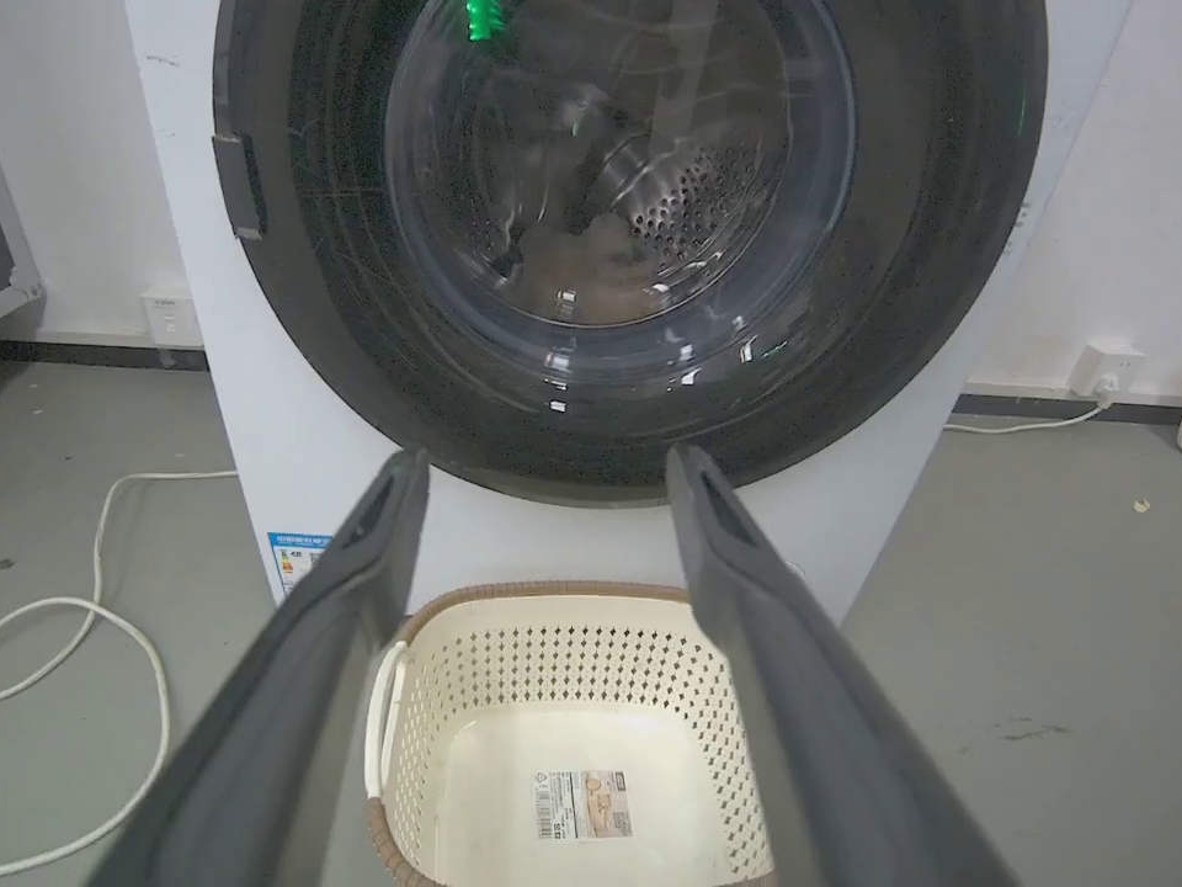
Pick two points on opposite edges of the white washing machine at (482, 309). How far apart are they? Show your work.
Real size ≈ 60.9 cm
Edge pixels: (196, 309), (996, 309)
Apparent size = 996 - 196 = 800 px
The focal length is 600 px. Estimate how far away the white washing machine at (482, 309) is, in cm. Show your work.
Depth = focal length · real size / apparent size = 600 · 60.9 / 800 = 45.7 cm
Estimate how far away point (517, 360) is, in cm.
48.9
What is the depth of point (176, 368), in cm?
112.1
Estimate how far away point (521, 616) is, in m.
0.544
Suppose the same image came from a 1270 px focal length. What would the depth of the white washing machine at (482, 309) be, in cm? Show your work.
Depth = focal length · real size / apparent size = 1270 · 60.9 / 800 = 96.7 cm
